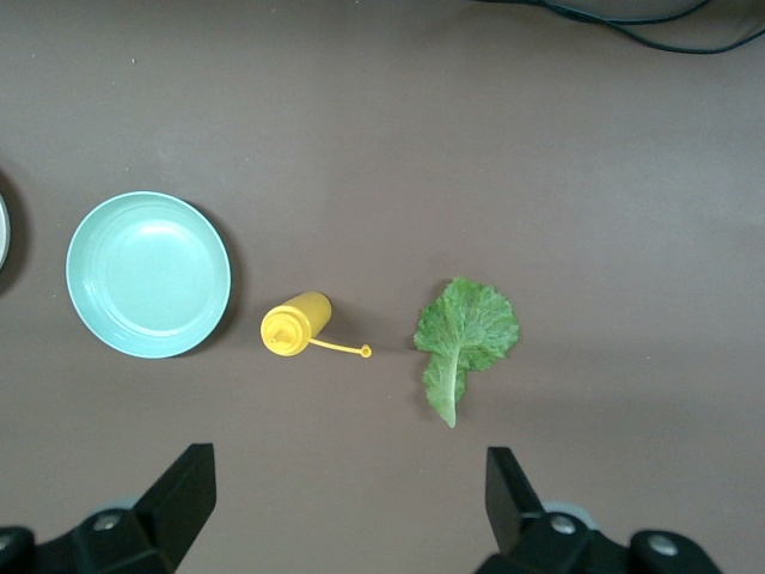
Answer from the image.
<question>Suppose the lettuce leaf and the yellow squeeze bottle @ (291,325) swapped spots. In the image, which side of the yellow squeeze bottle @ (291,325) would the lettuce leaf then be on: right or left?</question>
<answer>left</answer>
<question>From the camera's view, a person staring at the yellow squeeze bottle @ (291,325) hears 'look at the lettuce leaf'. Which way do they turn, right or left?</question>
<answer>right</answer>
